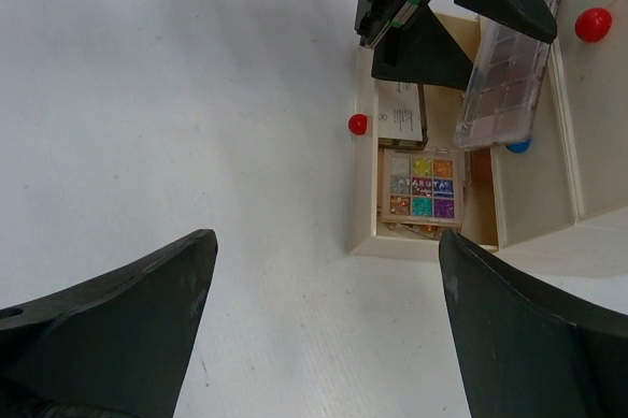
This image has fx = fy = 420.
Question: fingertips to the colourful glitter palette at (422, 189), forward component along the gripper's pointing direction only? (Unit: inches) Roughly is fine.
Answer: ~6 inches.

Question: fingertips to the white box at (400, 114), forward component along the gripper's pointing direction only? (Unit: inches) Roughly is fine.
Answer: ~9 inches.

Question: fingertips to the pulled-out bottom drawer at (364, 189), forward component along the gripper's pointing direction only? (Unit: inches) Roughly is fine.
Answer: ~6 inches.

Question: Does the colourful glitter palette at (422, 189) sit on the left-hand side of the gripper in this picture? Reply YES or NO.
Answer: NO.

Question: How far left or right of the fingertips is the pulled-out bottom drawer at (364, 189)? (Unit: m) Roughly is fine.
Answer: 0.02 meters right.

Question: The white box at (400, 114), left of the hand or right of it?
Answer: Right.

